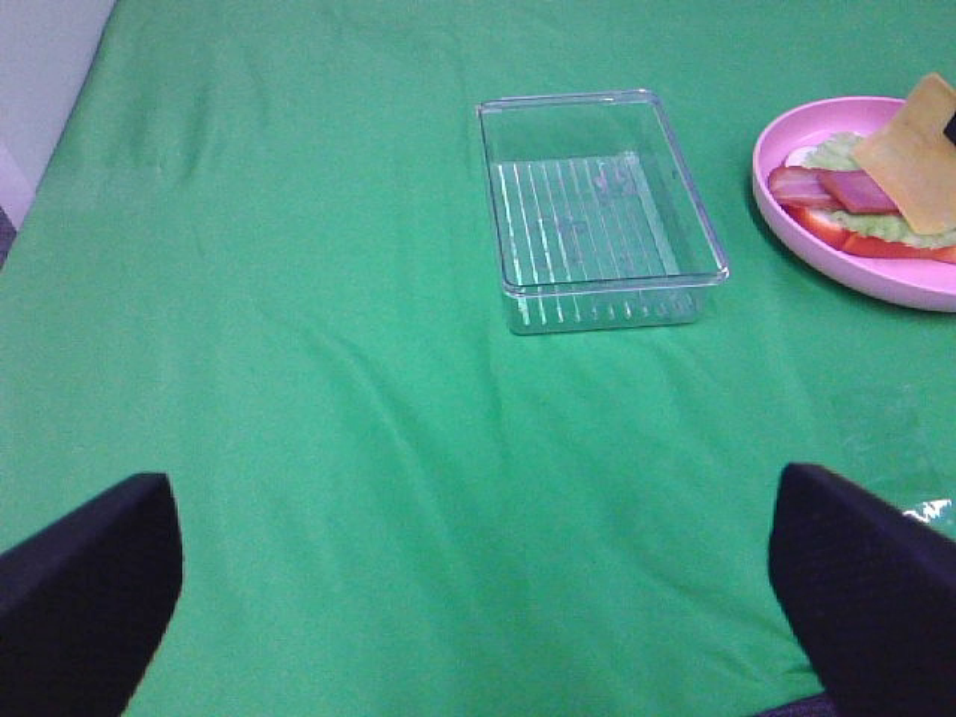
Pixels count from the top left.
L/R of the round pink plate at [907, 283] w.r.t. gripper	right
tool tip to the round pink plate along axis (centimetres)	32.3
